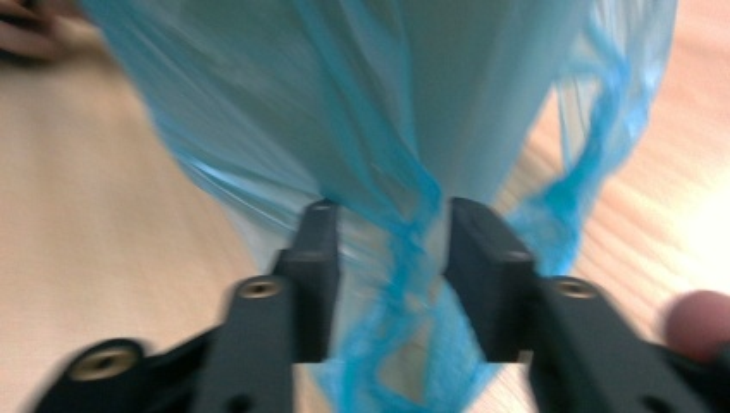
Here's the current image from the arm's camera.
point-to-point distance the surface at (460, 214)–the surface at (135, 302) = 5.1 in
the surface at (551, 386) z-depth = 2.5 in
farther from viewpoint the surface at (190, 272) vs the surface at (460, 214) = the surface at (190, 272)
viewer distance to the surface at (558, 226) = 6.3 in
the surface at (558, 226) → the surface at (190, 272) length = 6.1 in
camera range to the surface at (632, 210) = 6.5 in
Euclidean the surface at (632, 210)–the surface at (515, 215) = 2.1 in
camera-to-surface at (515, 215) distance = 6.5 in
